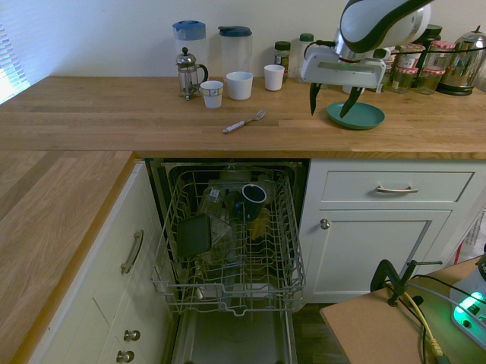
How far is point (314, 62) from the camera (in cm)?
71.9
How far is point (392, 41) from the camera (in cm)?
56.3
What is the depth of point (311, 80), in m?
0.750
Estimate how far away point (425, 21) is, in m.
0.572
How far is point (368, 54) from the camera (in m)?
0.685
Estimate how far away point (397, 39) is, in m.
0.568
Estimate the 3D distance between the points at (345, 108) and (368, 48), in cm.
27.1
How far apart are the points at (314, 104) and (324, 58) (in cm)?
12.6
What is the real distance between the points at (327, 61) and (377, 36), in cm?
19.6
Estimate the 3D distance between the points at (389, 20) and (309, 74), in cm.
25.1
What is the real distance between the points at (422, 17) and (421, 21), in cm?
0.6
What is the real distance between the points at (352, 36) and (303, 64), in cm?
19.7
